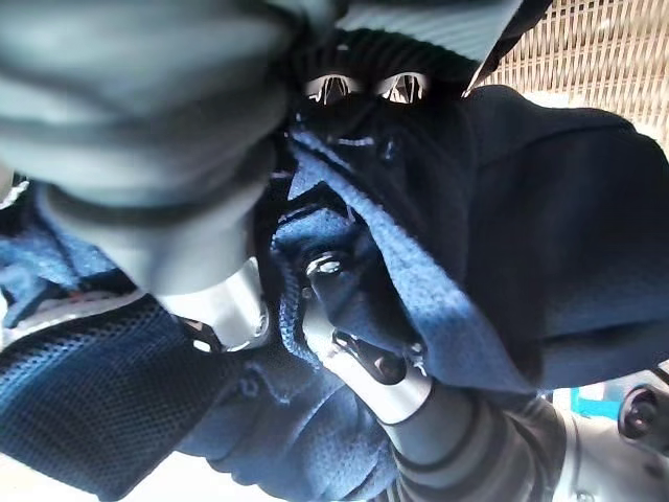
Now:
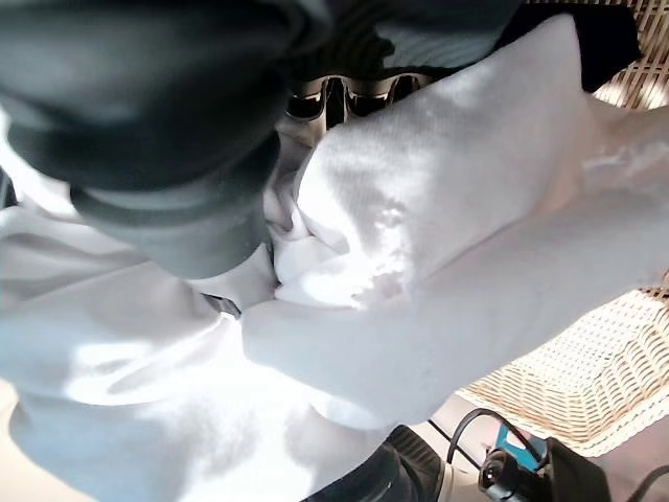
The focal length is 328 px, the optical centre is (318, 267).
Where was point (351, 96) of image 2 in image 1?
on the gripper
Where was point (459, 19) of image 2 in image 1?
moved
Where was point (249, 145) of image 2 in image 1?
on the gripper
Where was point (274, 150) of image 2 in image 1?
on the gripper
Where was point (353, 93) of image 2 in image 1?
on the gripper
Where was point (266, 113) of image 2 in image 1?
on the gripper
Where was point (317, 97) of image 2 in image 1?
on the gripper
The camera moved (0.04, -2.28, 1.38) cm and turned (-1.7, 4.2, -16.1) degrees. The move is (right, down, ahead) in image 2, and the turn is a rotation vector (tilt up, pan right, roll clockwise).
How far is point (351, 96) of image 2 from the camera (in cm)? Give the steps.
Same point in image 1: it moves with the camera, so can't triangulate
Estimated depth ~ 7.5 cm
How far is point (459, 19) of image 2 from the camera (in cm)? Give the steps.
Same point in image 1: it moved, so can't triangulate
Estimated depth ~ 6.3 cm
